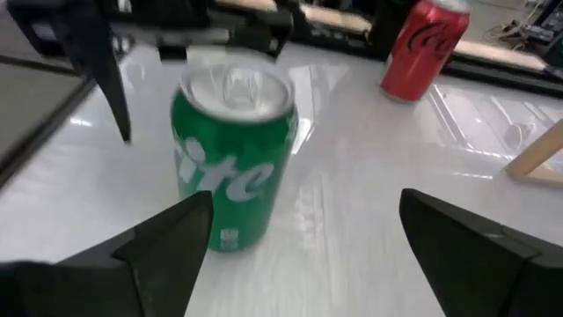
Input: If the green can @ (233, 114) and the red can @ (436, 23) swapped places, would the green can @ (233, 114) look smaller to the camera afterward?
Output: yes
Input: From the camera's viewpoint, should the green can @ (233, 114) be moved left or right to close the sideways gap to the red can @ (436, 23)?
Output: right
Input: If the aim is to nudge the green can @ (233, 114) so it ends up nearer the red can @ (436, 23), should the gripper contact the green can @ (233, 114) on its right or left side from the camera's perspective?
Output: left
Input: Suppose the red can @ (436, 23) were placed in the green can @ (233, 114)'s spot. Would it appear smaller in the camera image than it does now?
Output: no
